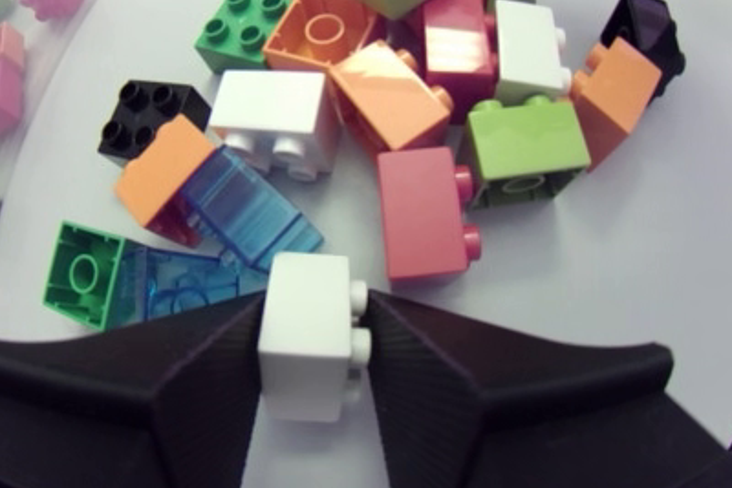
<question>How far away does the white brick at pixel x=304, y=339 sit from the point where this was shot?
A. 125 mm
B. 87 mm</question>
<answer>B</answer>
<question>the white brick at pixel x=304, y=339, width
No need to be exact.</question>
<answer>20 mm</answer>
